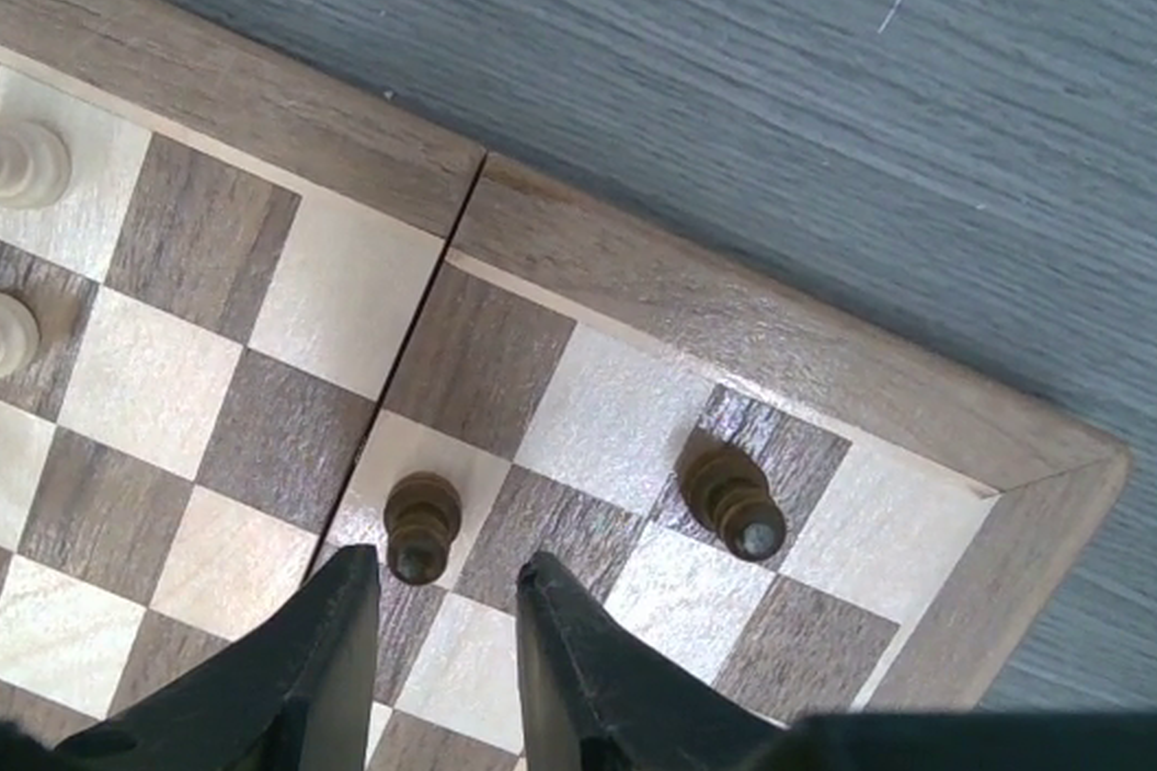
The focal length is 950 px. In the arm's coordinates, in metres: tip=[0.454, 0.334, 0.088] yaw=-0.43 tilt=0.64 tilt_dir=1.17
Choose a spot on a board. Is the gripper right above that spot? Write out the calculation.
Board: at (345, 307)
Going straight down, the gripper lands at: (446, 513)
Error right in the image ≈ -0.019 m
Error up in the image ≈ 0.036 m
Image right, in the arm's axes = (cos(yaw), sin(yaw)) = (cos(-0.43), sin(-0.43)) = (0.909, -0.417)
Image up, in the arm's axes = (-sin(yaw), cos(yaw)) = (0.417, 0.909)
Move = error right × image right + error up × image up = -0.019 × (0.909, -0.417) + 0.036 × (0.417, 0.909) = (-0.002, 0.041) m
Goal = tip + move = (0.454, 0.334) + (-0.002, 0.041) = (0.452, 0.375) m
Distance to move = √((-0.002)² + 0.041²) = 0.041 m
Lined up (within 0.02 m)? 0.041 ≥ 0.02, so no
